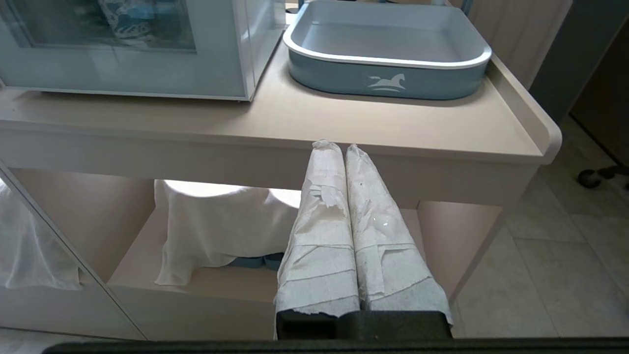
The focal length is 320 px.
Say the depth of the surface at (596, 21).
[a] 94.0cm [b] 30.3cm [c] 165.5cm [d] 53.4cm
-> c
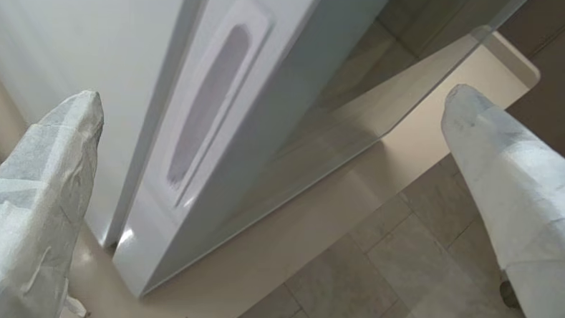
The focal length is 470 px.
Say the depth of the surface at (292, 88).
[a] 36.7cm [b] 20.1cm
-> b
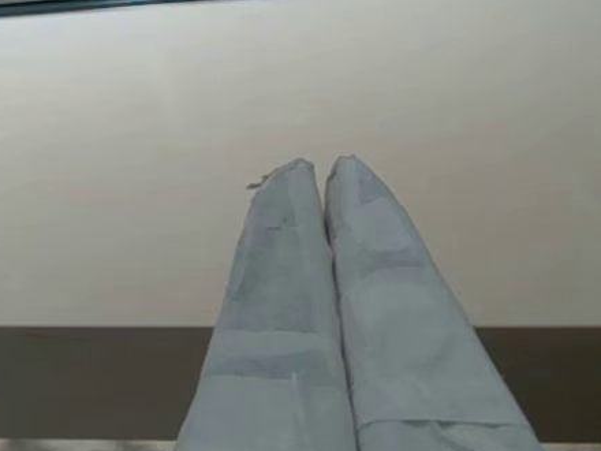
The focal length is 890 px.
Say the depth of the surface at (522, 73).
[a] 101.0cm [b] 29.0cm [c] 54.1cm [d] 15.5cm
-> c
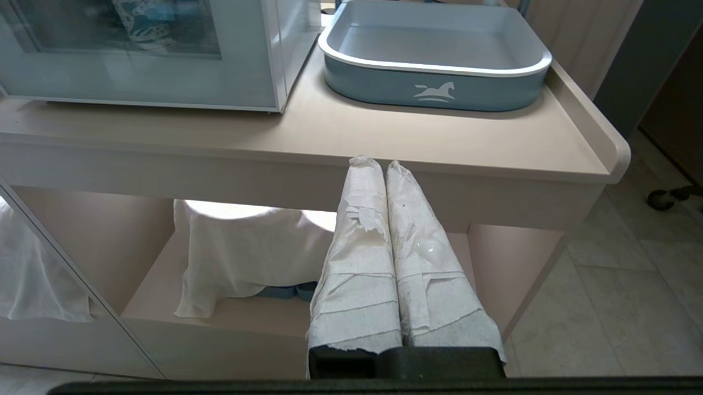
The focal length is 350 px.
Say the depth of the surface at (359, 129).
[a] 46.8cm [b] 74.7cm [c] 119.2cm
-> a
